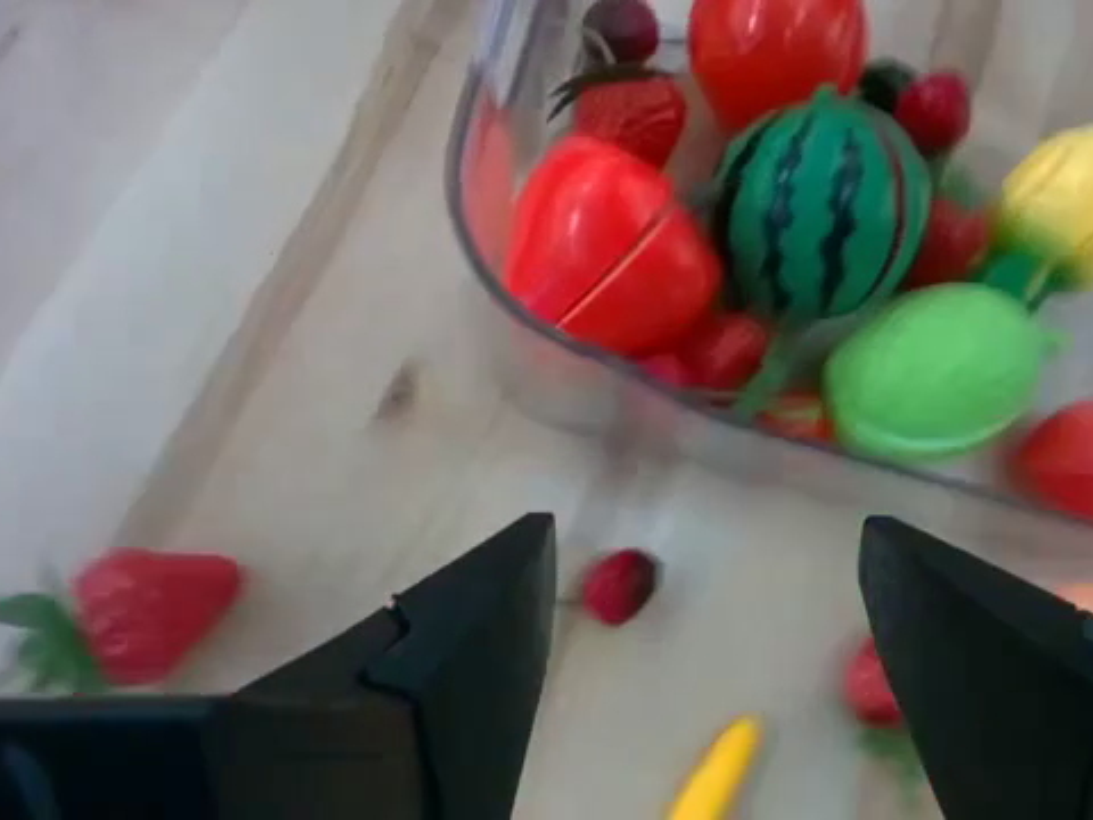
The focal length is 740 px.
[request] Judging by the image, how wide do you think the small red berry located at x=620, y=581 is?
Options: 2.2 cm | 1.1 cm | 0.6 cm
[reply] 2.2 cm
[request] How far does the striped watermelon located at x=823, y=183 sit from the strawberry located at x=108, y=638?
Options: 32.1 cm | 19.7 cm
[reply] 19.7 cm
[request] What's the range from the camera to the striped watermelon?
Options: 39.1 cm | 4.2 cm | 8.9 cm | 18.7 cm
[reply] 18.7 cm
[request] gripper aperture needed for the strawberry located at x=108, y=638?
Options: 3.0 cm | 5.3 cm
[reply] 3.0 cm
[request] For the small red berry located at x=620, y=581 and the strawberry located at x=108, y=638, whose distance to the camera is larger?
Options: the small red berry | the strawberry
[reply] the small red berry
